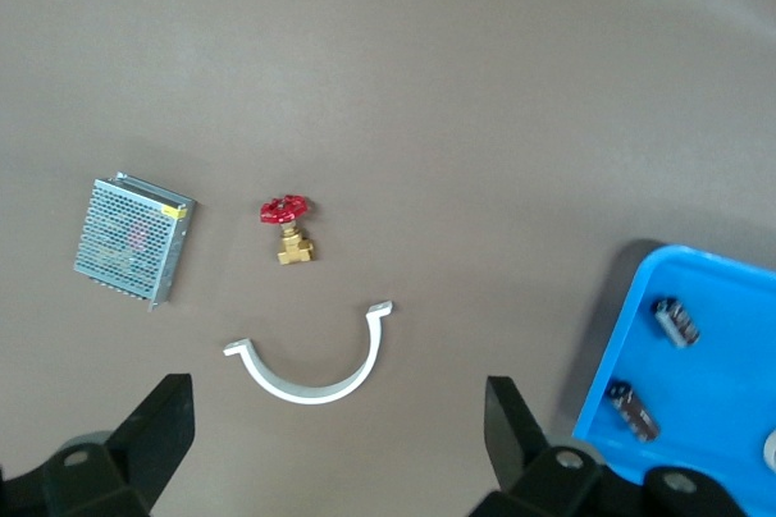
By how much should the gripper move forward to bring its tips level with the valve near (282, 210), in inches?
about 14.2 in

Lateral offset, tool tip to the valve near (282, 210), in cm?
8.2 cm left

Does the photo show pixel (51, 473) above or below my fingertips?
below

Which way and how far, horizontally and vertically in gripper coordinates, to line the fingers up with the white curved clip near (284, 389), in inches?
3.5 in left / 6.9 in down

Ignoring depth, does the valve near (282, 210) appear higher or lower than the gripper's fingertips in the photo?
higher

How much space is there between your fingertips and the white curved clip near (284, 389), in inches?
about 17.4 in

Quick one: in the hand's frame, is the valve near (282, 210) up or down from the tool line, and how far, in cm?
3.6 cm up

